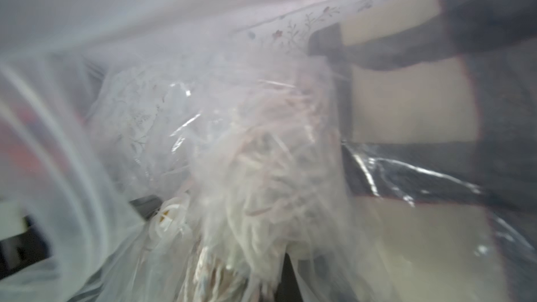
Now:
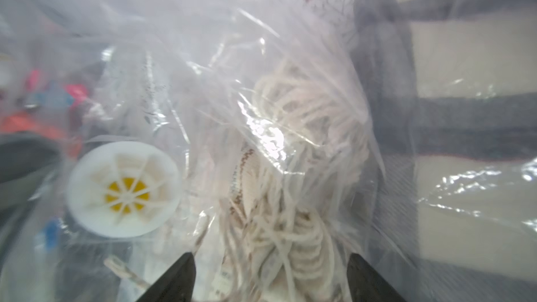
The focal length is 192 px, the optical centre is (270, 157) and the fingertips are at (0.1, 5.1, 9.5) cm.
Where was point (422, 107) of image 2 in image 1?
[356, 151]
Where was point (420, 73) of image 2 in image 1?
[355, 119]
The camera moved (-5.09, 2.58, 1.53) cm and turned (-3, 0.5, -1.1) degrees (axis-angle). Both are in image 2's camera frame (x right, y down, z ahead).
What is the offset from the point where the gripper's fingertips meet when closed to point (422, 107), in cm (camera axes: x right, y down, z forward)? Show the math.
Same point in image 1: (356, 151)
Lens distortion: small
Corrected for the turn = (356, 151) rotated by (3, -0.5, 1.1) degrees = (354, 143)
Shift in x = 354 - 422 = -68 px
Pixels from centre = 354 - 270 = 84 px
Depth = (focal length * move right - pixels from centre * move ahead) / shift = (192 * (-5.09) - 84 * 1.53) / (-68) = (-977.28 - 128.52) / (-68) = -1105.8 / (-68) = 16.3 cm
Right of the camera ≈ 12.9 cm
Down from the camera ≈ -4.0 cm
Offset = (right, down, depth) - fingertips = (12.9, -4.0, 16.3) - (0.1, 5.1, 9.5) = (12.8, -9.1, 6.8) cm
Between the fingers? no
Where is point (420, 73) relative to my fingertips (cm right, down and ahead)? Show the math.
Same point in image 1: (355, 119)
Lens distortion: small
Corrected for the turn = (355, 119) rotated by (3, -0.5, 1.1) degrees = (355, 110)
Shift in x = 355 - 420 = -65 px
Pixels from centre = 355 - 270 = 85 px
Depth = (focal length * move right - pixels from centre * move ahead) / shift = (192 * (-5.09) - 85 * 1.53) / (-65) = (-977.28 - 130.05) / (-65) = -1107.33 / (-65) = 17.0 cm
Right of the camera ≈ 13.2 cm
Down from the camera ≈ -6.9 cm
Offset = (right, down, depth) - fingertips = (13.2, -6.9, 17.0) - (0.1, 5.1, 9.5) = (13.1, -12.0, 7.5) cm
Between the fingers? no
